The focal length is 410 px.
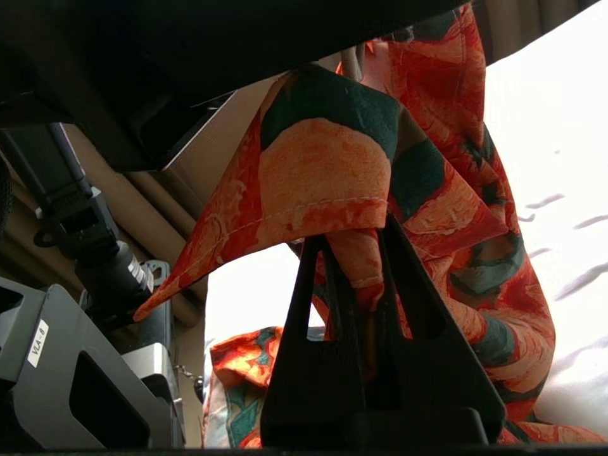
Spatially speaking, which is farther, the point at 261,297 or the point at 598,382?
the point at 261,297

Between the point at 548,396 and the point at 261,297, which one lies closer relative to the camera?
the point at 548,396

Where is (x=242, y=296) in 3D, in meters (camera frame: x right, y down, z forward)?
(-0.095, 0.108, 0.641)

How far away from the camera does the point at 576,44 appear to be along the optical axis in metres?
0.680

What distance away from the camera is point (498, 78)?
0.723 metres

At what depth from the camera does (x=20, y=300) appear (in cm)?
33.1

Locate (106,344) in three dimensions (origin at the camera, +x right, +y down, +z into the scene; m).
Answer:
(-0.202, 0.119, 0.424)

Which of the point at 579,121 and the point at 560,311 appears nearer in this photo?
the point at 560,311

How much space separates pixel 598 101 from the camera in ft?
1.849

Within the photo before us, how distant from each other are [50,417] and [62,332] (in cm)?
7.6

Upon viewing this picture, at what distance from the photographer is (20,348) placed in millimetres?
298

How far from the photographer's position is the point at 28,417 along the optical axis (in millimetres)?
275

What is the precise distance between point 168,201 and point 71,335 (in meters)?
1.135

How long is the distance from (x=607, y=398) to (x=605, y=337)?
2.19 inches

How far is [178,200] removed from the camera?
1479 mm

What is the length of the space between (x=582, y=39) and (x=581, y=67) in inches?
3.62

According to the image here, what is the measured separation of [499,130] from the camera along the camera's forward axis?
62.9 centimetres

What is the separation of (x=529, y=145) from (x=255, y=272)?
45.5 centimetres

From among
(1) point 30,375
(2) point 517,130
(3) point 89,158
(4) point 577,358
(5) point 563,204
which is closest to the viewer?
(1) point 30,375

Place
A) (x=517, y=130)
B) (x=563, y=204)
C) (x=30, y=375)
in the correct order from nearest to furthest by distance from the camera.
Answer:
(x=30, y=375) < (x=563, y=204) < (x=517, y=130)

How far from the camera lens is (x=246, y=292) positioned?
2.110ft

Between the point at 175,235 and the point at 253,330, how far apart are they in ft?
3.293

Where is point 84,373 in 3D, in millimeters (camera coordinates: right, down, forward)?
(-205, 136, 388)
